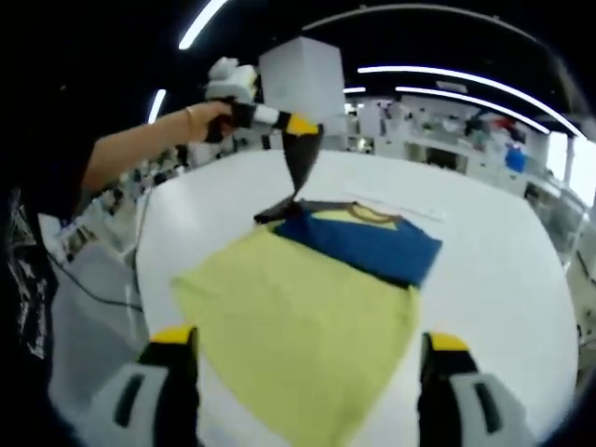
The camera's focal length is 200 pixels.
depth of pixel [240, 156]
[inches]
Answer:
59.6 inches
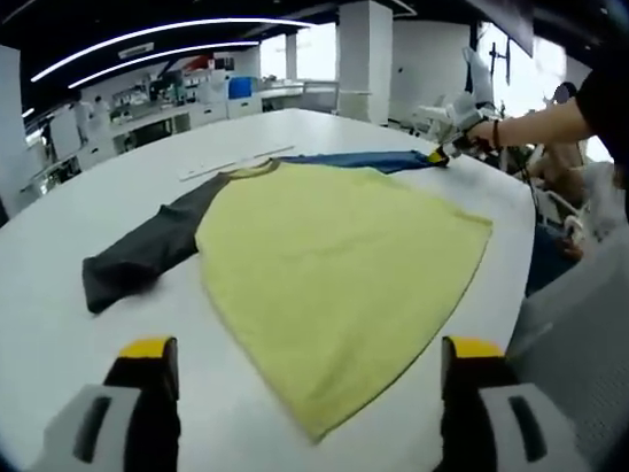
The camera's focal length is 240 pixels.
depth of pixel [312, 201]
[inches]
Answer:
14.2 inches
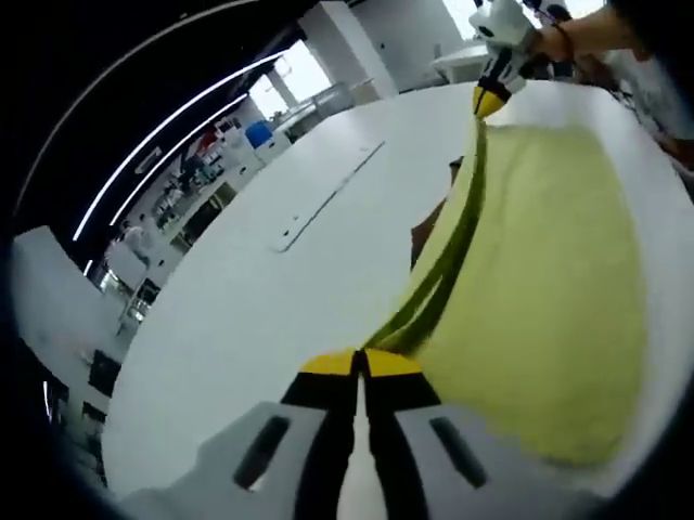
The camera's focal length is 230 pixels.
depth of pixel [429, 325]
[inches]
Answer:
5.7 inches
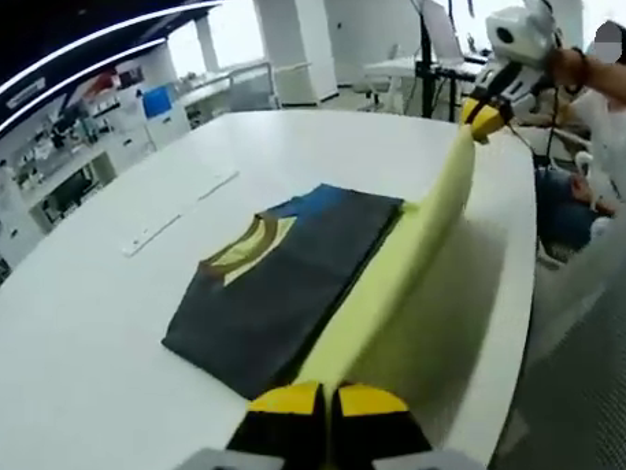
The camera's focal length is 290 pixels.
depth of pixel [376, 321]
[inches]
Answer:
4.9 inches
